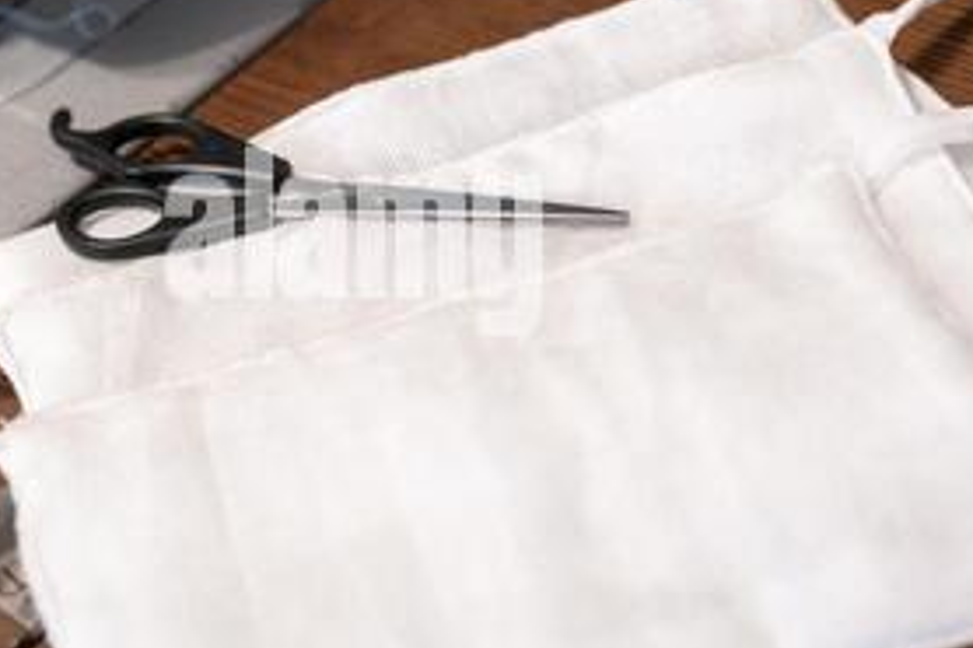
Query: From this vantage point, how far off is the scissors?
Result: about 52.4 centimeters
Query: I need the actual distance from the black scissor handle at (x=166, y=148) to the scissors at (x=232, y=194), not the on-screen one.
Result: about 3.5 centimeters
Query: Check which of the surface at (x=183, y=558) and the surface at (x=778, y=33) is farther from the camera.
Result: the surface at (x=778, y=33)
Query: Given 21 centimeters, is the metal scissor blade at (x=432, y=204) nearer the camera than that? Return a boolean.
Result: false
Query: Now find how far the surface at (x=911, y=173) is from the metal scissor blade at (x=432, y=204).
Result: about 10.0 centimeters
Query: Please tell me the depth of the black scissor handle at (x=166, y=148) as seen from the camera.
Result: about 55.3 centimeters
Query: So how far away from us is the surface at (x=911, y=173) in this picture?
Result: about 50.7 centimeters
